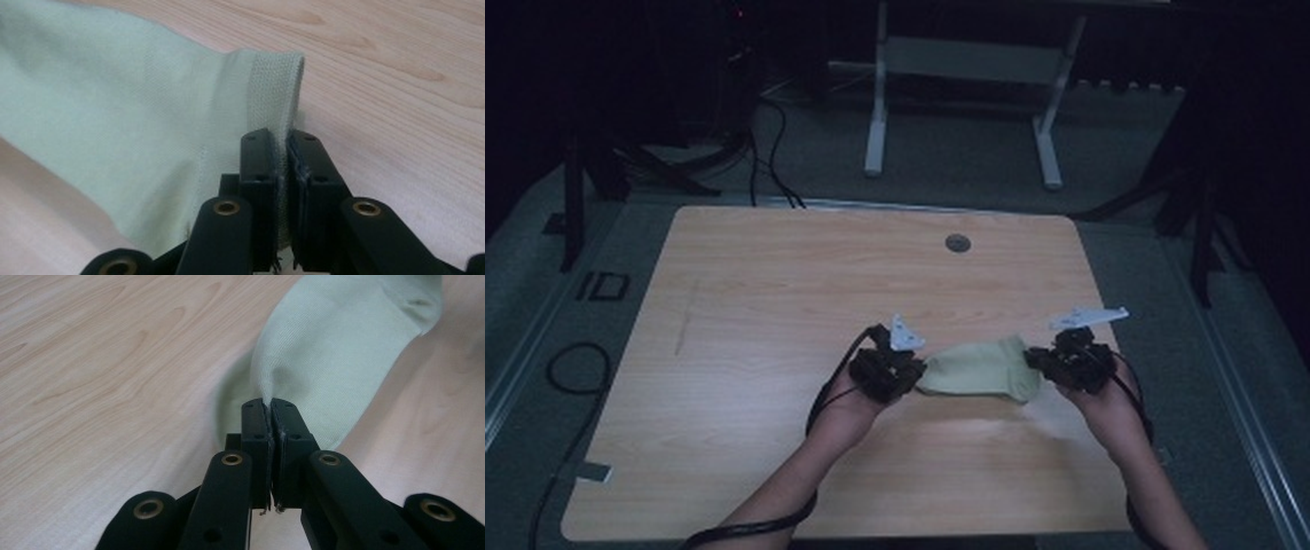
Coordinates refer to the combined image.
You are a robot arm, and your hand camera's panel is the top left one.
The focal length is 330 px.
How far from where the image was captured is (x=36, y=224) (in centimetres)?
17.2

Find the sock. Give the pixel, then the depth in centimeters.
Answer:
(114,99), 14.0 centimeters

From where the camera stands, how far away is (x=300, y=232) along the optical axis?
3.11 inches

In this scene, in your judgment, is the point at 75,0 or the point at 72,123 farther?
the point at 75,0

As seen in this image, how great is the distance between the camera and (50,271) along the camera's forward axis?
0.162 meters

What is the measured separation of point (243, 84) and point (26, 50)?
106mm

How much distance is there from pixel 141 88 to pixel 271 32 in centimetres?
11.7

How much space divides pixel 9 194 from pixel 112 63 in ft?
0.348

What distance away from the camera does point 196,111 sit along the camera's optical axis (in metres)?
0.124

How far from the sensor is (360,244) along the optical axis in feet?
0.200

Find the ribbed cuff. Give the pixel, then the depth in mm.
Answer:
(273,76), 112 mm

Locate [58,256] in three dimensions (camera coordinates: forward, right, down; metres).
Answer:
(0.165, -0.094, 0.061)

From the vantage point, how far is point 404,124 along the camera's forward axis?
0.189 metres

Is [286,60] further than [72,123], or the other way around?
[72,123]

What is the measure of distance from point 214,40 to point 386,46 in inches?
4.45

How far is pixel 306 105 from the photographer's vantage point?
0.197m

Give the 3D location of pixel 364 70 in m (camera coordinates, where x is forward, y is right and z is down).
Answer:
(0.205, 0.077, -0.042)

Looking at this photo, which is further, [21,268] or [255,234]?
[21,268]

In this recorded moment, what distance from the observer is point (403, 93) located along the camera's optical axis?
197 mm
